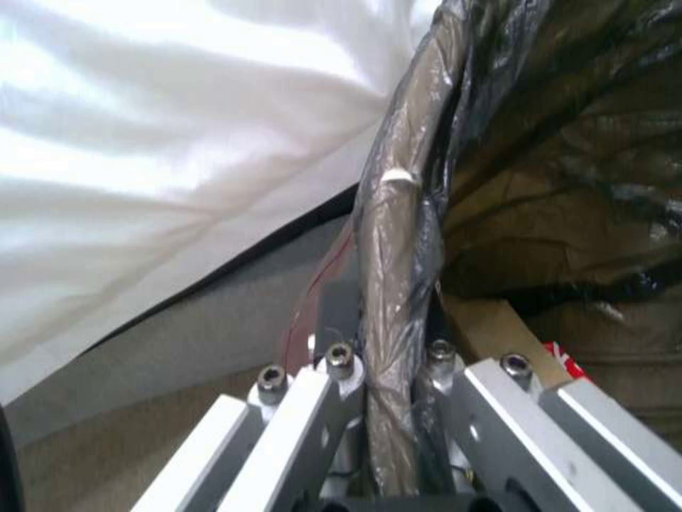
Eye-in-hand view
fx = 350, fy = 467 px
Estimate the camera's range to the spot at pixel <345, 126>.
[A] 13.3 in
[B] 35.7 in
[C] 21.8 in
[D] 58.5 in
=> A
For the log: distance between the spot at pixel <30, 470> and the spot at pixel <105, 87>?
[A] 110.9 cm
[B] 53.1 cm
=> B
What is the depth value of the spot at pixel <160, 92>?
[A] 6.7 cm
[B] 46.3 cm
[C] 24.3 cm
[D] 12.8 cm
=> C
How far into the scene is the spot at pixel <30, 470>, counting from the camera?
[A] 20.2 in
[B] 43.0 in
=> A
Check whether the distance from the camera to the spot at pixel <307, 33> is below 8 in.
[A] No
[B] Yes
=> A
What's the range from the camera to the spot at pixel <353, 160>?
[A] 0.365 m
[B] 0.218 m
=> A
